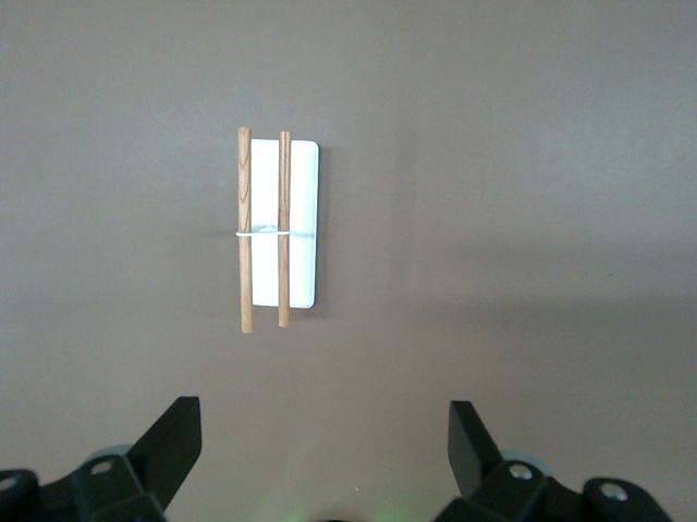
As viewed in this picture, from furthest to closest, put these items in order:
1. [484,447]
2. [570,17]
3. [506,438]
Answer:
1. [506,438]
2. [570,17]
3. [484,447]

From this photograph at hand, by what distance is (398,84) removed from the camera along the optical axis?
573mm

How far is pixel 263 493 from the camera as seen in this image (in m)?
0.69

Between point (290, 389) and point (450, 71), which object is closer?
point (450, 71)

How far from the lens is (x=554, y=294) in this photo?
607mm

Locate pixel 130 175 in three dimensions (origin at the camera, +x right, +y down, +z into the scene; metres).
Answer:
(-0.326, -0.133, 0.617)

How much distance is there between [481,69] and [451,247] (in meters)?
0.24

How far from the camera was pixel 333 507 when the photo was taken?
687 mm

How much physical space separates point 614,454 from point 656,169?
42.7 cm

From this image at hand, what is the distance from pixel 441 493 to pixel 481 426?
2.073 ft

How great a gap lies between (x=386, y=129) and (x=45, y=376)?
2.182ft

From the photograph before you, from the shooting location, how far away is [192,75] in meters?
0.59

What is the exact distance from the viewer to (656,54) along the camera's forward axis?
0.55m

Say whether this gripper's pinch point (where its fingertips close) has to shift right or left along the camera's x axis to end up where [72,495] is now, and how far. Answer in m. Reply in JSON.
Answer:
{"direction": "left", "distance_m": 0.054}

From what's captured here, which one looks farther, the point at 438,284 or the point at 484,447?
the point at 438,284

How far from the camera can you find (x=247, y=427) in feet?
2.21

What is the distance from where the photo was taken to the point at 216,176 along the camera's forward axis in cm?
61.0

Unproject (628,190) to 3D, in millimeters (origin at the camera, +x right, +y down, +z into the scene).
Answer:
(382, -103, 577)

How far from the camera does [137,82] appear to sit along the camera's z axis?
1.948 feet

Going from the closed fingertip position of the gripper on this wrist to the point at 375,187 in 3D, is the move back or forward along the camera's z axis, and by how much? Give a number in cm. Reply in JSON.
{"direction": "forward", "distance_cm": 43.4}

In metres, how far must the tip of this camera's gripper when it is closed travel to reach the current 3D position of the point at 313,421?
0.53

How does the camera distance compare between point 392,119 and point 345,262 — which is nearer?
point 392,119

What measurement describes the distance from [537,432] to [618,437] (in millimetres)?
120

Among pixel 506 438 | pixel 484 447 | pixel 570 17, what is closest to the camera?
pixel 484 447

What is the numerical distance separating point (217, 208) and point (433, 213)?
1.031 ft

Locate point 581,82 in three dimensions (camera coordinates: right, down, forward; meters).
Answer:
(0.306, -0.245, 0.559)

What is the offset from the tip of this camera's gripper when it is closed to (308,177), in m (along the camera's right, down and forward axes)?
(-0.051, -0.186, 0.431)
